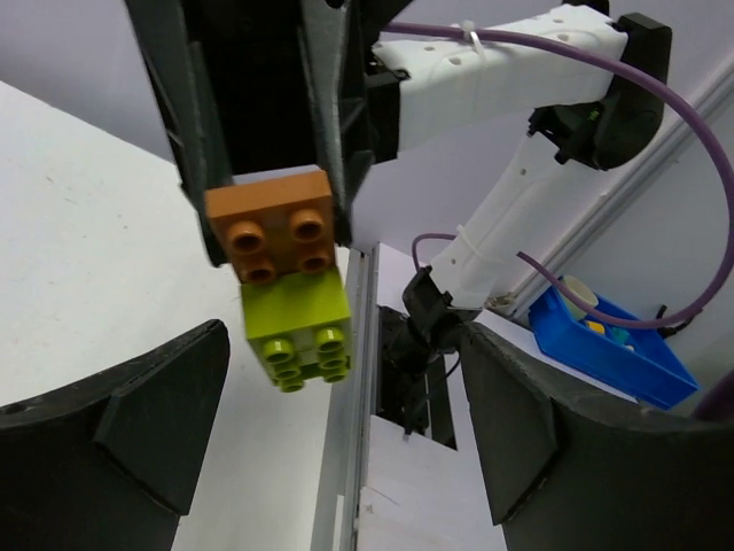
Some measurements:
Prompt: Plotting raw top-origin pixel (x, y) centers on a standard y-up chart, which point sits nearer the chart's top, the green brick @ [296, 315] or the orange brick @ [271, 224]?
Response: The green brick.

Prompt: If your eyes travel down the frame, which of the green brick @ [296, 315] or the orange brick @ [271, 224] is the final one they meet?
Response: The green brick.

